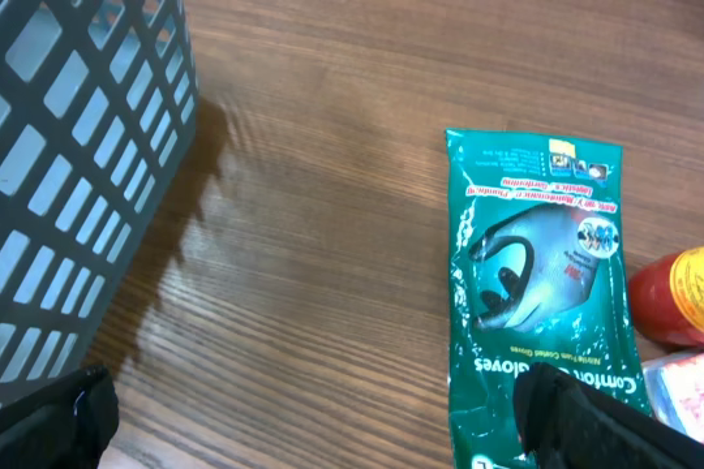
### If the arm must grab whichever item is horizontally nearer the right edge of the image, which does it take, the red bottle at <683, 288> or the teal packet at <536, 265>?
The red bottle.

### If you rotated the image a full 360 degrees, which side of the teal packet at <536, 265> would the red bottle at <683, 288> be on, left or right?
Right.

